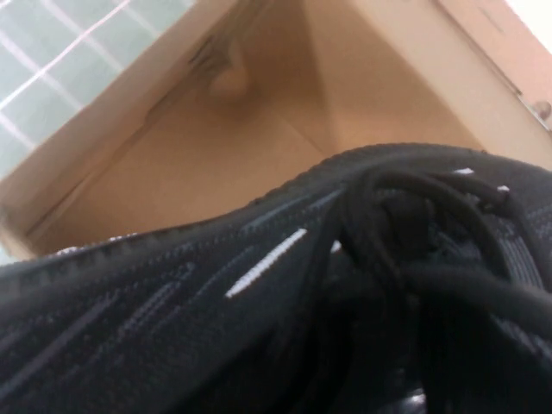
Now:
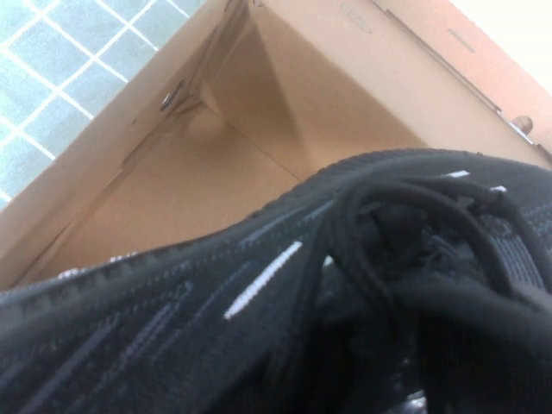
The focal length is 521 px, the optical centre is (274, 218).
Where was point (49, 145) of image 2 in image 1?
[73, 92]
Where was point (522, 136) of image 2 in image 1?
[539, 122]
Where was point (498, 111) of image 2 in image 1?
[519, 95]
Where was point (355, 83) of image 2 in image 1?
[393, 51]
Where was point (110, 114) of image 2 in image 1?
[150, 60]
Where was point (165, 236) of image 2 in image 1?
[183, 194]
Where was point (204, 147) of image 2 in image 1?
[227, 107]
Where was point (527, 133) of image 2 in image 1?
[544, 118]
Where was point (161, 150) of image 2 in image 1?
[184, 106]
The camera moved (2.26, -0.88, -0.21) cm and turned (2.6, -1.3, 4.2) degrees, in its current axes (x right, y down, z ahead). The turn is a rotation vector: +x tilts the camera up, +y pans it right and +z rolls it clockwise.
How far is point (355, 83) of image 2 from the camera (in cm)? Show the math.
Same point in image 1: (393, 51)
Lens distortion: small
Corrected for the turn = (393, 51) rotated by (-2.6, 1.3, -4.2) degrees = (392, 67)
Disparity in x = 392 - 355 = 37 px
Pixels from centre = 392 - 274 = 118 px
Depth = (focal length * move right - pixels from centre * move ahead) / disparity = (521 * 2.26 - 118 * (-0.21)) / 37 = (1177.46 - (-24.78)) / 37 = 1202.24 / 37 = 32.5 cm
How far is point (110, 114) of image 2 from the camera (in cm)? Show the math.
Same point in image 1: (150, 60)
Lens distortion: small
Corrected for the turn = (150, 60) rotated by (-2.6, 1.3, -4.2) degrees = (154, 95)
Disparity in x = 154 - 110 = 44 px
Pixels from centre = 154 - 274 = -120 px
Depth = (focal length * move right - pixels from centre * move ahead) / disparity = (521 * 2.26 - (-120) * (-0.21)) / 44 = (1177.46 - 25.2) / 44 = 1152.26 / 44 = 26.2 cm
